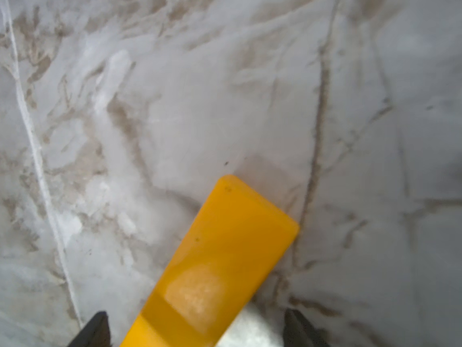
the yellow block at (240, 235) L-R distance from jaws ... right by 1.2 cm
